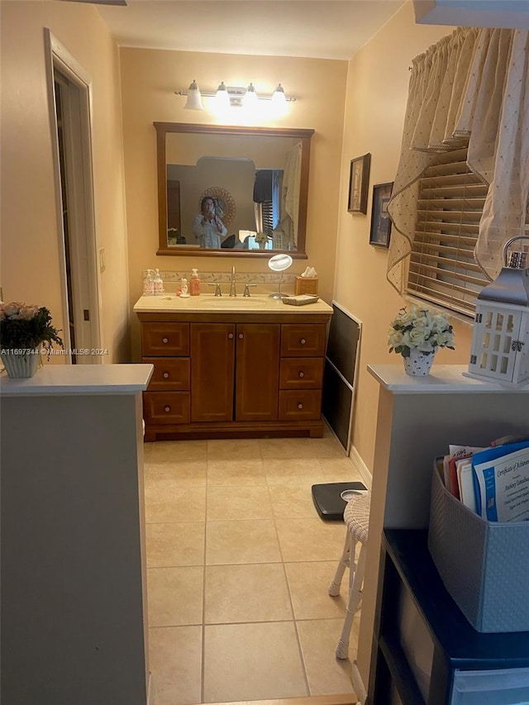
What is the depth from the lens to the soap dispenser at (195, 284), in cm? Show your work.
Opposite edges: (194, 268), (194, 296)
Actual span across the line of sight: about 19.6 cm
Apparent span = 296 - 268 = 28 px
Focal length: about 520 px
Depth = focal length * actual span / apparent span = 520 * 19.6 / 28 = 364.0 cm
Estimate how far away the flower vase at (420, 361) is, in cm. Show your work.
Opposite edges: (401, 356), (435, 356)
Actual span across the line of sight: about 9.2 cm
Apparent span = 435 - 401 = 34 px
Depth = focal length * actual span / apparent span = 520 * 9.2 / 34 = 140.7 cm
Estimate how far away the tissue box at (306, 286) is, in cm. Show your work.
Opposite edges: (295, 286), (317, 286)
Actual span across the line of sight: about 16.1 cm
Apparent span = 317 - 295 = 22 px
Depth = focal length * actual span / apparent span = 520 * 16.1 / 22 = 380.5 cm
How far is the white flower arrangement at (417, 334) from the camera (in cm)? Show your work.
Opposite edges: (389, 331), (454, 331)
Actual span across the line of sight: about 17.6 cm
Apparent span = 454 - 389 = 65 px
Depth = focal length * actual span / apparent span = 520 * 17.6 / 65 = 140.8 cm
